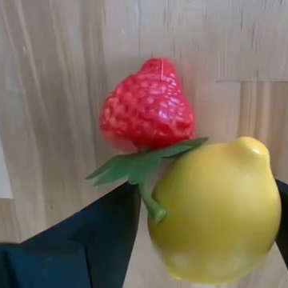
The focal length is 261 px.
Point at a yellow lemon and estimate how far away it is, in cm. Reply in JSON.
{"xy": [214, 209], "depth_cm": 7.5}
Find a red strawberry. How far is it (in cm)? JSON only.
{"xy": [146, 106], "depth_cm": 7.8}
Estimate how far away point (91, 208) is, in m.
0.08
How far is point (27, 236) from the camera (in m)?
0.13
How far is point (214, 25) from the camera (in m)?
0.09
